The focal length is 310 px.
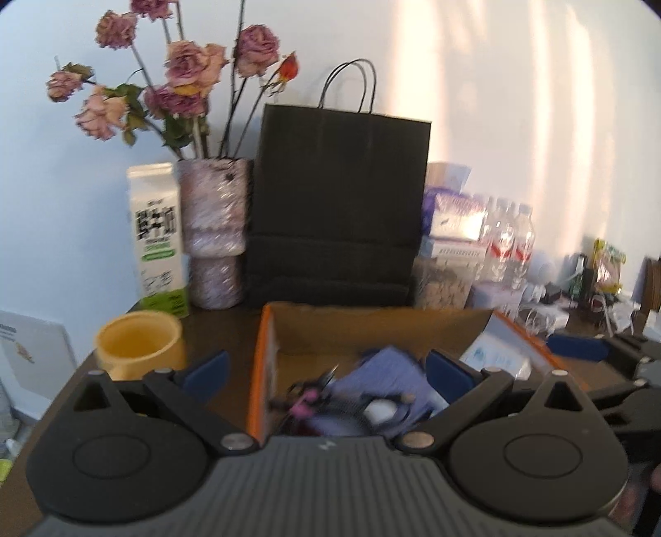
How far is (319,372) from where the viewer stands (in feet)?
1.190

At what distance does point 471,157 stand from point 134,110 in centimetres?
61.5

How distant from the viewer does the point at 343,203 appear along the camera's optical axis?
0.449m

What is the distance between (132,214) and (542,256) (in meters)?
0.789

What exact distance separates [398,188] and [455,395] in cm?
38.2

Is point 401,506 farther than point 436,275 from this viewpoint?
No

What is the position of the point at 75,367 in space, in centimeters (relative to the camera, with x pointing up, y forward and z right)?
(-26.6, 63.5, -73.0)

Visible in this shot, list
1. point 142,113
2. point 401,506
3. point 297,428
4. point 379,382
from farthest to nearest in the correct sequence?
point 142,113, point 379,382, point 297,428, point 401,506

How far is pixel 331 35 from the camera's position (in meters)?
0.445

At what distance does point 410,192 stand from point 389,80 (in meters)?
0.244

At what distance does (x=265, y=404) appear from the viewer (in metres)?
0.237

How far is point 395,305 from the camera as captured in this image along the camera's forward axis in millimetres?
505

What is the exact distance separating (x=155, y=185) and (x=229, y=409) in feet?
1.016

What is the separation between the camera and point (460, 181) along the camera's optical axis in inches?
17.16

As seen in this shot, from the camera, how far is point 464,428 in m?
0.064

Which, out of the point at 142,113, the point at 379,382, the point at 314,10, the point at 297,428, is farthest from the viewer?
the point at 314,10

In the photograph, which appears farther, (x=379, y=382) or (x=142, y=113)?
(x=142, y=113)

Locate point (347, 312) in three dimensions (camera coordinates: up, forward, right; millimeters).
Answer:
(-45, 382, 24)

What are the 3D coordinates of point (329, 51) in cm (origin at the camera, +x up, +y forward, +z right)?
(41.0, 45.6, 0.1)

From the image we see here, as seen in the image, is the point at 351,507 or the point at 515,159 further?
the point at 515,159

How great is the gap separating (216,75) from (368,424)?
0.415m

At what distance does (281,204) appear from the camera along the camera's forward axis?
1.457 ft

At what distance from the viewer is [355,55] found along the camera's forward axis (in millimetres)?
463
